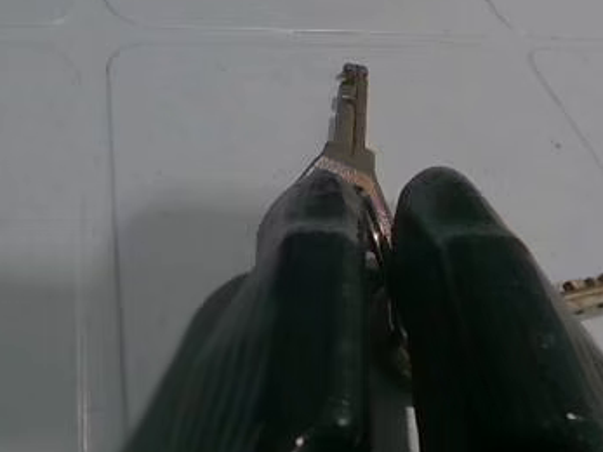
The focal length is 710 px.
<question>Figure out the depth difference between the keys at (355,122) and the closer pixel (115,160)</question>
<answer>About 24mm.</answer>
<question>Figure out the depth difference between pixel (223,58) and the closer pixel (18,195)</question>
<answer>About 36mm.</answer>
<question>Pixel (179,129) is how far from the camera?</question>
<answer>About 125mm.</answer>
